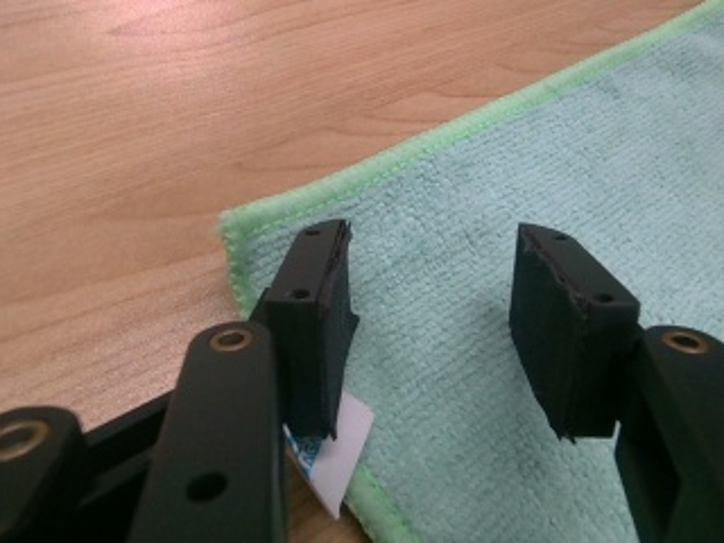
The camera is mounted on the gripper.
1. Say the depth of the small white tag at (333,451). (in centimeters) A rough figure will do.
9 cm
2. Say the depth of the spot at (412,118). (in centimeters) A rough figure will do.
14 cm
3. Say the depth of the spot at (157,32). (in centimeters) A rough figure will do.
14 cm
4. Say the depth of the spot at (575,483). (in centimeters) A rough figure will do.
9 cm
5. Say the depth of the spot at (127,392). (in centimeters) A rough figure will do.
10 cm
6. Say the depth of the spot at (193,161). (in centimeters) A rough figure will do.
12 cm
